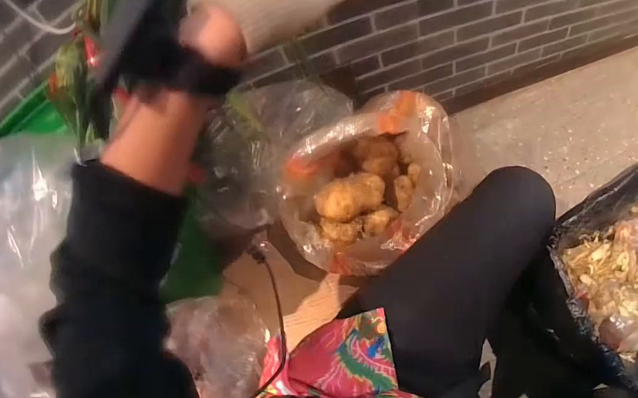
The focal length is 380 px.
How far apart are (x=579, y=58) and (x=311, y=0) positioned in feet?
3.758

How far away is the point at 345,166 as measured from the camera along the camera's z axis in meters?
0.705

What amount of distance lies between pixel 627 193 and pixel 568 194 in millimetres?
301

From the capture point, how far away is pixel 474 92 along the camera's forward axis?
98.8 cm

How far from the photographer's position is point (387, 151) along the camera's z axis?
0.687 metres

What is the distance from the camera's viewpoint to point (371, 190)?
2.140 ft

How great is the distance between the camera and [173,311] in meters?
0.603

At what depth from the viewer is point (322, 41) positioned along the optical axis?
29.61 inches

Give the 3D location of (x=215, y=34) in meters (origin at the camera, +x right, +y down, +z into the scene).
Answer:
(-0.068, -0.096, 0.210)

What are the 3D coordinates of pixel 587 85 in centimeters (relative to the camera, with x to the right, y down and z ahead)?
(85.3, -35.4, 94.4)

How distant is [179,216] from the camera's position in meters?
0.294

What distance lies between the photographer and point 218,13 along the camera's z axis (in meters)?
0.207

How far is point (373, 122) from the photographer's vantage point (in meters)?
0.570

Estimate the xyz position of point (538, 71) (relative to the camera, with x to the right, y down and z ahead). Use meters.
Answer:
(0.666, -0.388, 0.966)
